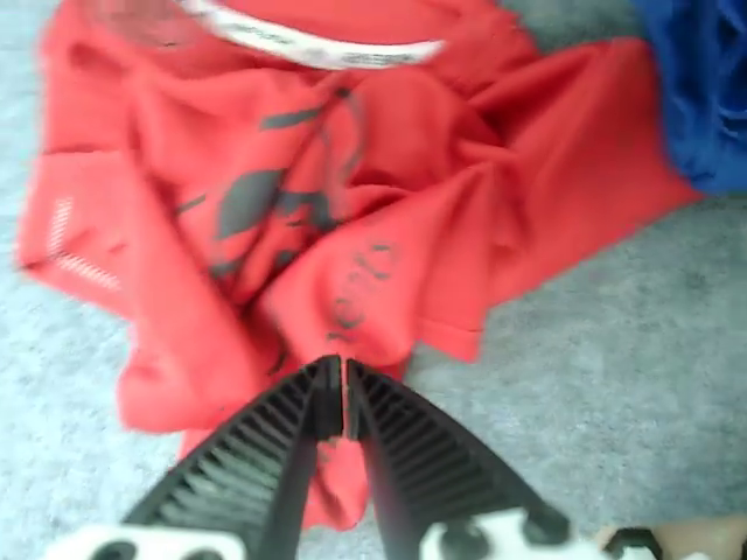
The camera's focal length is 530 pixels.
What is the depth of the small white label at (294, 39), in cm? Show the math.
Real span ≈ 7.7 cm
Endpoints: (201, 23), (418, 61)
Span in pixels = √((418 - 201)² + (61 - 23)²) = 220 px
Distance from the camera = focal length × real span / span in pixels = 530 × 7.7 / 220 = 18.6 cm
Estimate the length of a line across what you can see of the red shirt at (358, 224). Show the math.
Real span ≈ 24.5 cm
Endpoints: (22, 224), (644, 224)
Span in pixels = 644 - 22 = 622 px
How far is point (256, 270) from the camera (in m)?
0.196
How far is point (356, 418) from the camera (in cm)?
11.9
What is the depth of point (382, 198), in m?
0.188
